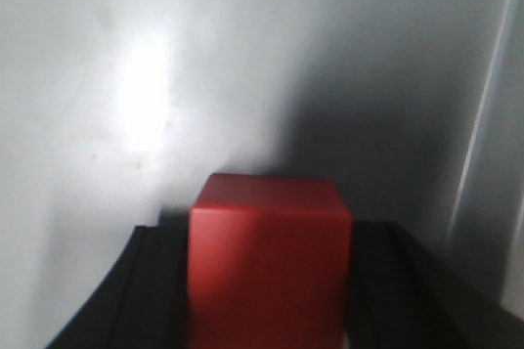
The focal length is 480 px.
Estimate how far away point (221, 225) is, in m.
0.10
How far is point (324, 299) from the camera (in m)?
0.11
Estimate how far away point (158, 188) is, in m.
0.14
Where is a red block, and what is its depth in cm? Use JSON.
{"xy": [268, 265], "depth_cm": 10.6}
